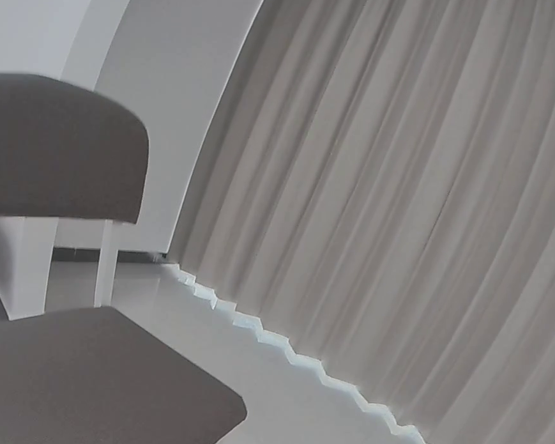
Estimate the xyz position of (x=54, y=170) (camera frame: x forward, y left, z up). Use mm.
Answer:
(442, 325, 93)

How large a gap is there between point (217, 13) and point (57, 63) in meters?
1.417

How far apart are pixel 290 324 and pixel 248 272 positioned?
39.2 centimetres

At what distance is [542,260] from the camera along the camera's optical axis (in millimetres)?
1132

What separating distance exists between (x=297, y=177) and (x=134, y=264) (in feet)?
3.983

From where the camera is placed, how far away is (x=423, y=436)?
1232 mm

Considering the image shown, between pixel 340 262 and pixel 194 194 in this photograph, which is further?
pixel 194 194

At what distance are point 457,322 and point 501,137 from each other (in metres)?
0.828

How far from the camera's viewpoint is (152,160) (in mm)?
1988

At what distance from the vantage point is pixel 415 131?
1.572 metres

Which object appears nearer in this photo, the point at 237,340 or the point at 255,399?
the point at 255,399

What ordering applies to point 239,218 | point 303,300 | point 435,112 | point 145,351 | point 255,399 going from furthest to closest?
point 239,218, point 303,300, point 435,112, point 255,399, point 145,351

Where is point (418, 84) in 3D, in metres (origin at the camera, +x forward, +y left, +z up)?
(1.544, -0.664, 0.684)

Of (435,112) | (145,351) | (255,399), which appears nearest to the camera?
(145,351)

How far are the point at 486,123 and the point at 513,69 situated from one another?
0.312m

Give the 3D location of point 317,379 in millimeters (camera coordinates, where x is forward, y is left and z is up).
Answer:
(1516, -211, -776)

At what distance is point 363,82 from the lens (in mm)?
1759

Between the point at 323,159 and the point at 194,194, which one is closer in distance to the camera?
the point at 323,159

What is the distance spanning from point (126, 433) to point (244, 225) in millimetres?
1675

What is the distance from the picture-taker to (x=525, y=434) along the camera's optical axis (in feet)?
3.343

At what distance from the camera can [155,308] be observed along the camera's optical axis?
161.3 centimetres

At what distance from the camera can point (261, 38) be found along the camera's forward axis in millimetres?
2146

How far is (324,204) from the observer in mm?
1736
